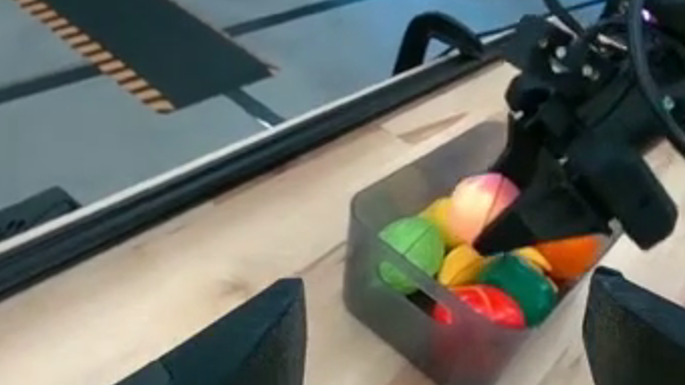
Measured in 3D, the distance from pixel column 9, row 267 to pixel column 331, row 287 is 20.6 cm.
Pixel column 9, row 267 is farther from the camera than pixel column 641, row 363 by 33.2 cm.
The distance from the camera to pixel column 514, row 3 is 337.4 cm.
